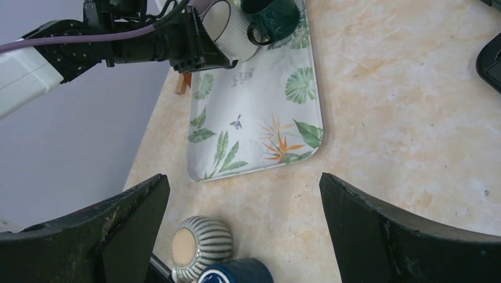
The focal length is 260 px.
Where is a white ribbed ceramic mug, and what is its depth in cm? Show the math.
Location: (227, 23)
Opposite edges: (214, 43), (247, 19)
Span in the image = √((247 - 214)² + (43 - 19)²) = 41 px
True span ≈ 7.6 cm
Distance = focal length · true span / span in the image = 260 · 7.6 / 41 = 48.2 cm
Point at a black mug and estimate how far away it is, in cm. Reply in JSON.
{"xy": [272, 15], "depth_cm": 45.9}
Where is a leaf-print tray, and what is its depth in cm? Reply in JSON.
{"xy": [256, 129], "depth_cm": 48.2}
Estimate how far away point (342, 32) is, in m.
0.440
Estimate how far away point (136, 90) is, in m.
0.743
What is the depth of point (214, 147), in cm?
53.5
